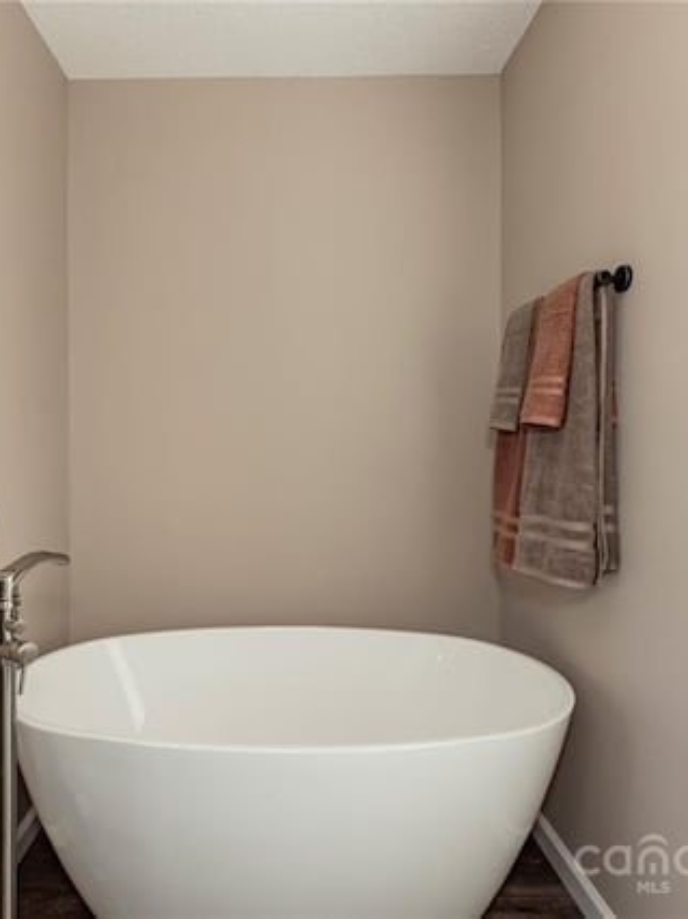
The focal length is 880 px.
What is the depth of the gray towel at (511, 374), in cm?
237.9
